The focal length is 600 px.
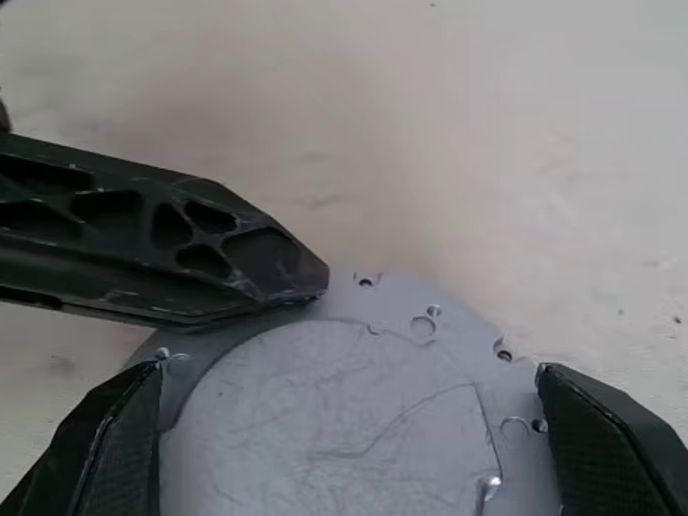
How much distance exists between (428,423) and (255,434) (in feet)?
0.09

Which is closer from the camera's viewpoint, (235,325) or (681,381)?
(235,325)

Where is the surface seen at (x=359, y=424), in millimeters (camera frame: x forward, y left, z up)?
(96, -2, -27)

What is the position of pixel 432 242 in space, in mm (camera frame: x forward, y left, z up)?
(179, -26, 4)

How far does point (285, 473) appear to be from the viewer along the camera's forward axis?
0.09m

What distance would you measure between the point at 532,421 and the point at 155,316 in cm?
6.7

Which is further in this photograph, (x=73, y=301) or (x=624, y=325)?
(x=624, y=325)

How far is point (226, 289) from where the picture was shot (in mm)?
102

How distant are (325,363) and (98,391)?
0.125ft

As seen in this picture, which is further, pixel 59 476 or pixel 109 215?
pixel 109 215

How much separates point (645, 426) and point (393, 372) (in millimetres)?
38

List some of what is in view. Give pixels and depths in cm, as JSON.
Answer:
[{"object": "motor housing", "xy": [337, 479], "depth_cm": 9.0}]

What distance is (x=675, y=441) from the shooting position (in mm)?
79

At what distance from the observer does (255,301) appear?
0.344 feet

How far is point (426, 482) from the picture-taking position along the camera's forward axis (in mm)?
91

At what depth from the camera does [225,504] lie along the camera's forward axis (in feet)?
0.28

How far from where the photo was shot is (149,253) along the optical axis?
0.309 feet

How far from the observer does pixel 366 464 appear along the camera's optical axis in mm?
92
